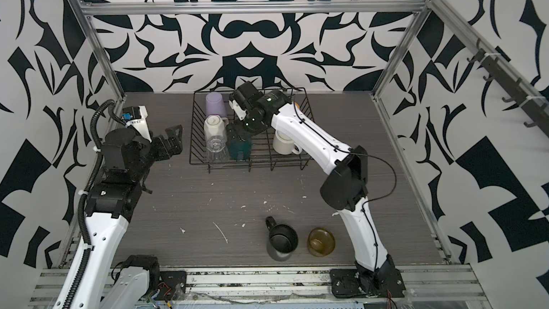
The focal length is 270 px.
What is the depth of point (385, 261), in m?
0.655
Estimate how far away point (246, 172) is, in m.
0.977
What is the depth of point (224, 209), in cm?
91.3
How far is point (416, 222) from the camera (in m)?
0.890
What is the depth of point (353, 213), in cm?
59.0
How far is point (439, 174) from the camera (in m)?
0.896
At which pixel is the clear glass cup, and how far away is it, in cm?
(216, 152), 92.2 cm
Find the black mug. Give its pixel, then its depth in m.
(283, 238), 0.831 m
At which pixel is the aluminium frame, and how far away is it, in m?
(429, 8), 0.919 m
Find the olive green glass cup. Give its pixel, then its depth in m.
(321, 242), 0.820 m
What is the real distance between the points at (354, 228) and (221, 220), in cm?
41.9
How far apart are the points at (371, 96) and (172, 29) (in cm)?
92.9
